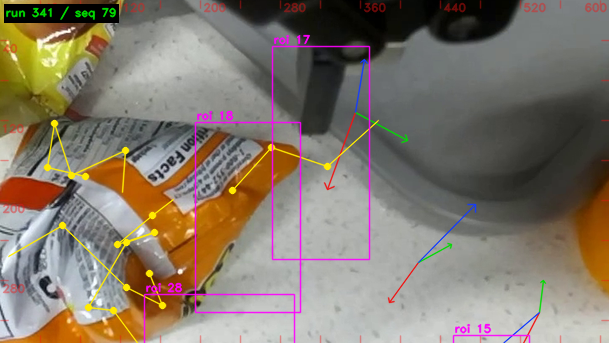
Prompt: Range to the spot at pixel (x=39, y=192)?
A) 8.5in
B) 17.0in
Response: A) 8.5in

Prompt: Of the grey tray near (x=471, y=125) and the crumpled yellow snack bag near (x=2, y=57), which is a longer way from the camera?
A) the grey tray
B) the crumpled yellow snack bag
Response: A) the grey tray

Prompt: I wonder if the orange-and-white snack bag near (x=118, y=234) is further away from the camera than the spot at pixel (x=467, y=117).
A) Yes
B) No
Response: B) No

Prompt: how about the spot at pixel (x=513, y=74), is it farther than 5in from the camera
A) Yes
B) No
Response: A) Yes

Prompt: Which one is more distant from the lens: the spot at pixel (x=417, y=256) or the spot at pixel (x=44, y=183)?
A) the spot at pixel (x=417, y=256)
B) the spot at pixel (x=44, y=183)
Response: A) the spot at pixel (x=417, y=256)

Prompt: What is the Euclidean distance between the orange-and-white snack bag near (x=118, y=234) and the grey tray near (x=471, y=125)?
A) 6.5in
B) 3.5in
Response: A) 6.5in

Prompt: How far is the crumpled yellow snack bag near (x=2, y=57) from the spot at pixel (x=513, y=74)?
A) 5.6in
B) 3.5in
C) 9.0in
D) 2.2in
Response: C) 9.0in

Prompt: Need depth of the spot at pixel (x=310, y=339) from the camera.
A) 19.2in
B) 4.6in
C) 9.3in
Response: C) 9.3in

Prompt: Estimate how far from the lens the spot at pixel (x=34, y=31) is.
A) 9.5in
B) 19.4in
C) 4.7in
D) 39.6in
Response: A) 9.5in

